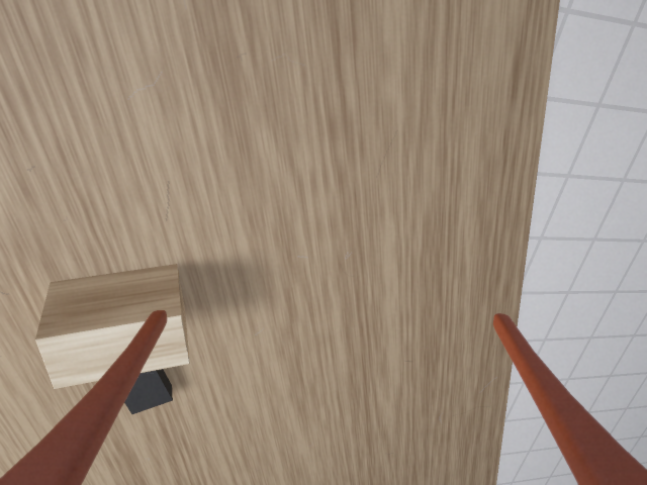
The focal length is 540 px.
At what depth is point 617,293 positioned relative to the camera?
0.388 m

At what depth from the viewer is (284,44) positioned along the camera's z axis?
0.772 ft

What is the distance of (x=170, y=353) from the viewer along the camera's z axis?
0.252m

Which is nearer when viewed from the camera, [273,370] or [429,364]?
[273,370]

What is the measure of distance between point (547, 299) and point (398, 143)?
0.175m

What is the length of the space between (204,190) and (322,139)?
0.062m

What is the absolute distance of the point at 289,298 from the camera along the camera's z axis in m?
0.309

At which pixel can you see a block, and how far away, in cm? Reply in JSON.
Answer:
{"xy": [108, 322], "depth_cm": 23.8}

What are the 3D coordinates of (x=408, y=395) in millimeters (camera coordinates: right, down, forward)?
(61, 109, 384)

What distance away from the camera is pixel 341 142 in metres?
0.267

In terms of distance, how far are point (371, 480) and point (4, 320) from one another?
294 mm

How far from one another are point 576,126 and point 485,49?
0.263 feet

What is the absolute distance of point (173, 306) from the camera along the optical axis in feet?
0.813

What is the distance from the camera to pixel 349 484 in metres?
0.421

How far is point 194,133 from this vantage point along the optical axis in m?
0.245

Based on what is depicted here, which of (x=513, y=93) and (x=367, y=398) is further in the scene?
(x=367, y=398)

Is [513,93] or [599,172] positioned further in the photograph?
[599,172]

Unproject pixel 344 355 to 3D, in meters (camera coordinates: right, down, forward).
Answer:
(0.013, 0.072, 0.345)
